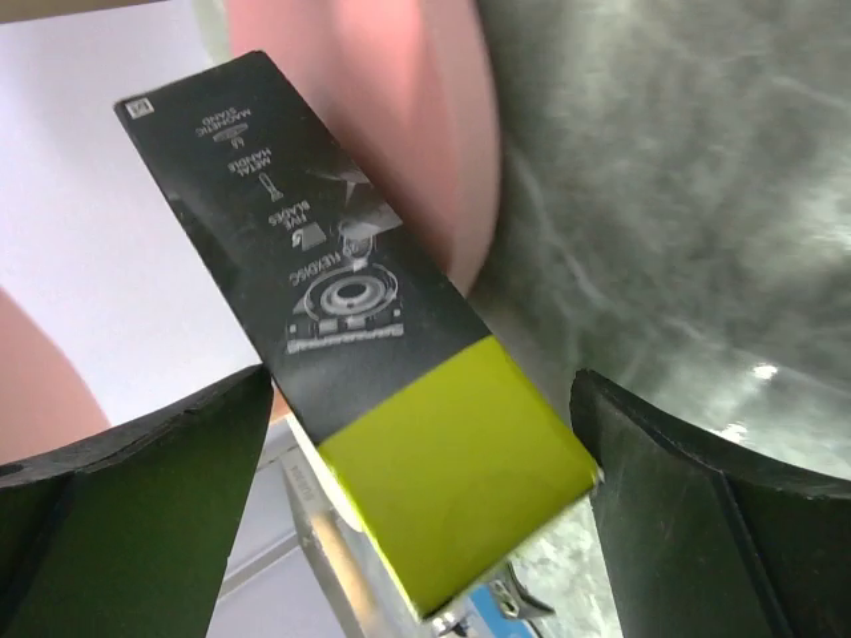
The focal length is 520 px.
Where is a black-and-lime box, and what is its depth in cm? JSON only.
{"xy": [450, 459], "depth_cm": 11.2}
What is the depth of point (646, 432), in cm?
9.7
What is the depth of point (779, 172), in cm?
10.6
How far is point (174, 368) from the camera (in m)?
0.613
